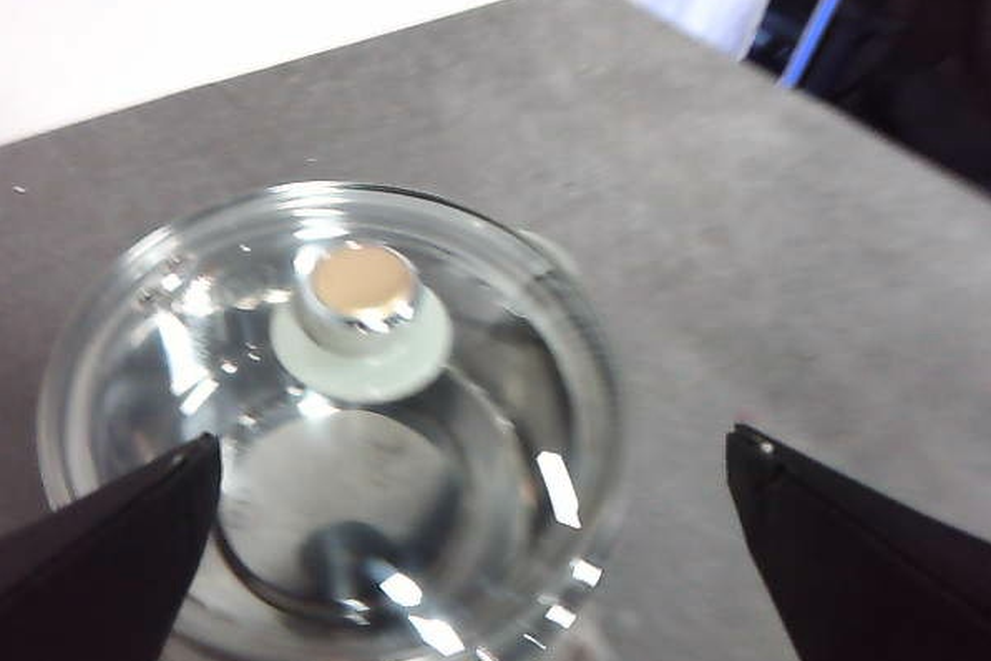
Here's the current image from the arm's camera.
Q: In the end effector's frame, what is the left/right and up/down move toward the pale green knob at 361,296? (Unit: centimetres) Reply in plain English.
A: The gripper should go 4.4 centimetres to the left and 2.9 centimetres down.
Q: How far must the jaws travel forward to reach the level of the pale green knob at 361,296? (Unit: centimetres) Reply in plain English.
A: Approx. 16.0 centimetres.
